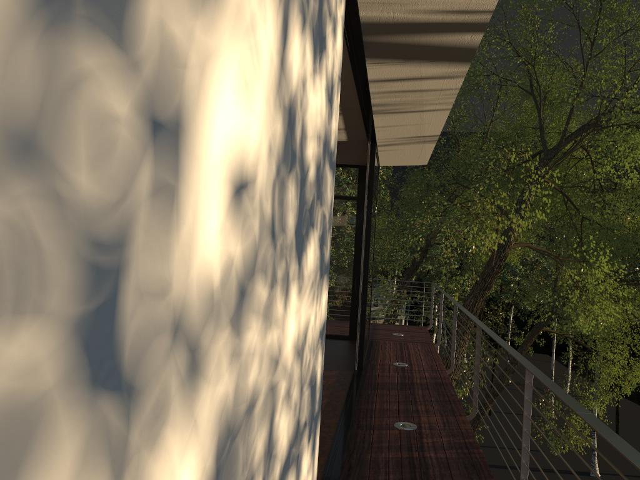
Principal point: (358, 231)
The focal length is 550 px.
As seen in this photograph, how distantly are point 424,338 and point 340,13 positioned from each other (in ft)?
25.6

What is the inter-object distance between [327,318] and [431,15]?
18.3 ft

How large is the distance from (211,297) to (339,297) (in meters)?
7.62

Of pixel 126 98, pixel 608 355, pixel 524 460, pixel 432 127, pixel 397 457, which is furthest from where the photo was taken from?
pixel 608 355

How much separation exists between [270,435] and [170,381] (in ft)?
0.80

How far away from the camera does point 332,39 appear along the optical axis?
71 centimetres

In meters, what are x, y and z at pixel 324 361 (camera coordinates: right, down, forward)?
(-0.39, 1.48, 6.30)

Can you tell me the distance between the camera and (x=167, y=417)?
0.23 metres

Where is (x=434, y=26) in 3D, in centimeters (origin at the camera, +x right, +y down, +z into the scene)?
(41, -112, 303)

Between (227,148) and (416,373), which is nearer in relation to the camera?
(227,148)

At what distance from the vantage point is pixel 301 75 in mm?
502

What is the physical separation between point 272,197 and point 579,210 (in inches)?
553

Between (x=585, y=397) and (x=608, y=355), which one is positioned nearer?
(x=585, y=397)

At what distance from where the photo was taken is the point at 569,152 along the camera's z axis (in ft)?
36.3

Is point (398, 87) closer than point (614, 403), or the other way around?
point (398, 87)

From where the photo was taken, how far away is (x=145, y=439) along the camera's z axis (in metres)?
0.21

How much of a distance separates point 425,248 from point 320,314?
1740 cm

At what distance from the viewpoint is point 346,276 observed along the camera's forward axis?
7.84m

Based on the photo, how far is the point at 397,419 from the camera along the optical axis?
14.2 ft

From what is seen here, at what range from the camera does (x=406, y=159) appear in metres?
7.68

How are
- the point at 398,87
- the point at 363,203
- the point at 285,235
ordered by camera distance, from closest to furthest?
the point at 285,235 < the point at 398,87 < the point at 363,203

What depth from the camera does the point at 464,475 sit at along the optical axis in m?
3.31

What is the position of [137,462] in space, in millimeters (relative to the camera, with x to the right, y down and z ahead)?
(-83, 86, 206)
